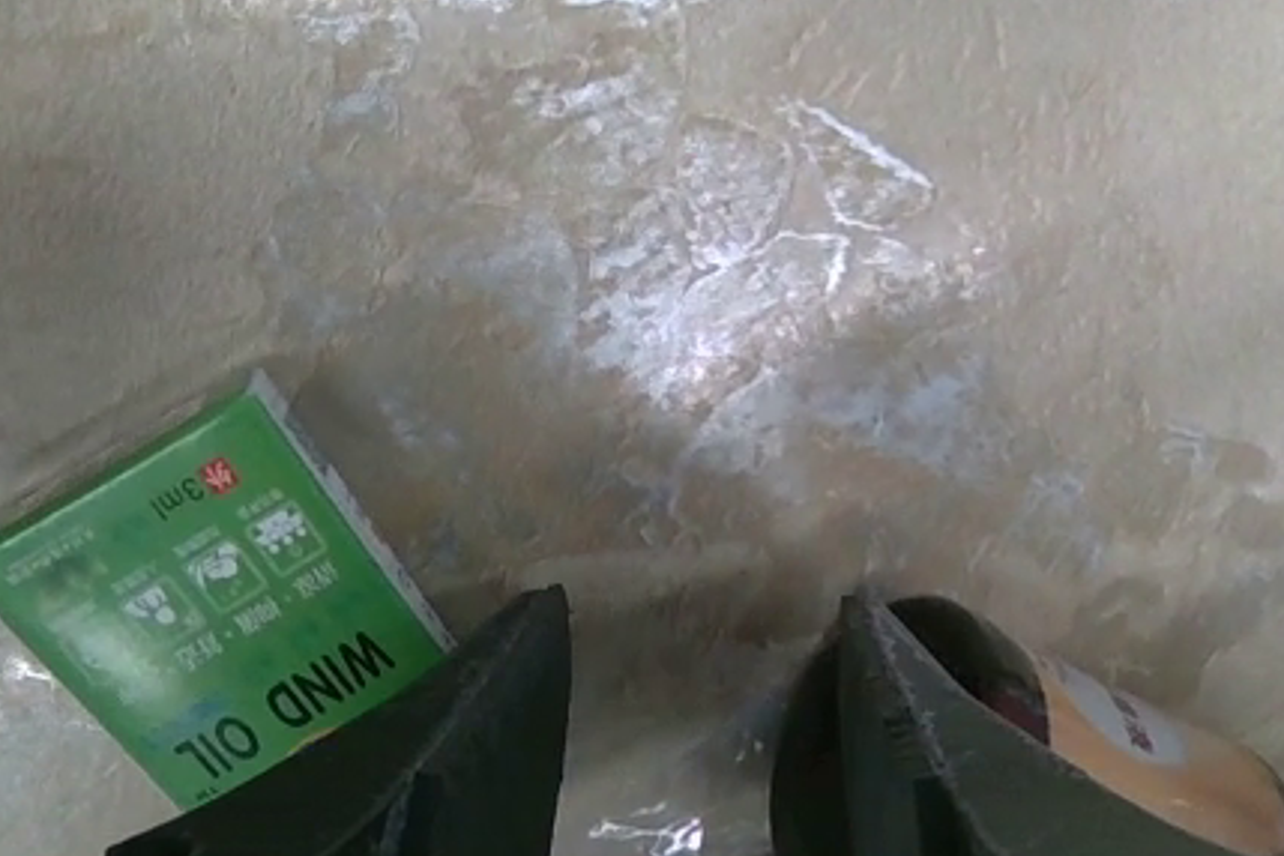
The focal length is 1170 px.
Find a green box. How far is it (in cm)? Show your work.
Location: (202, 582)
Endpoints: (72, 690), (349, 496)
Size in pixels = √((349 - 72)² + (690 - 496)²) = 338 px
Real size ≈ 3.6 cm
Depth = focal length · real size / size in pixels = 1170 · 3.6 / 338 = 12.5 cm
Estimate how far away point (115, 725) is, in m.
0.13
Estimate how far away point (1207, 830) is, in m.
0.15
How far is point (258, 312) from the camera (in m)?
0.14
